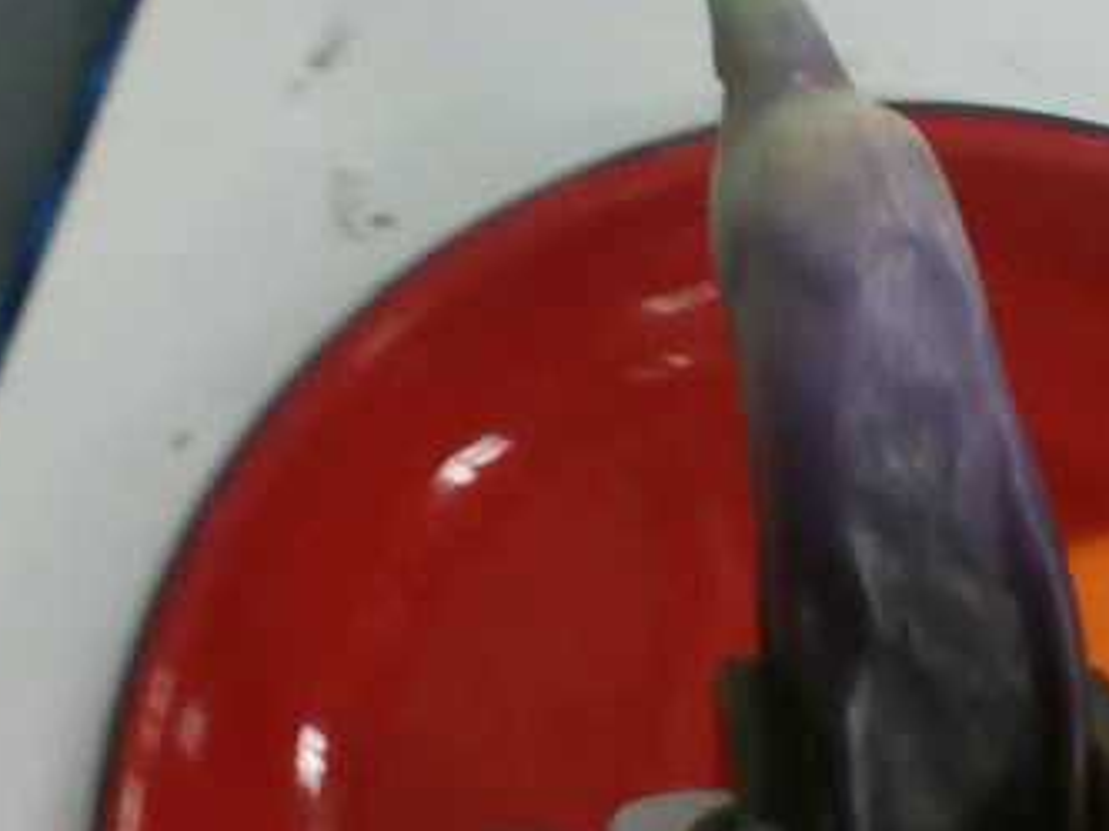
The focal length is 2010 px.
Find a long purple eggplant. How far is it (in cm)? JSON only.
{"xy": [916, 615], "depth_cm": 15.7}
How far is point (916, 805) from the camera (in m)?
0.154
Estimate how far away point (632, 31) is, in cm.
39.7
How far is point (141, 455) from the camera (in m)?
0.377
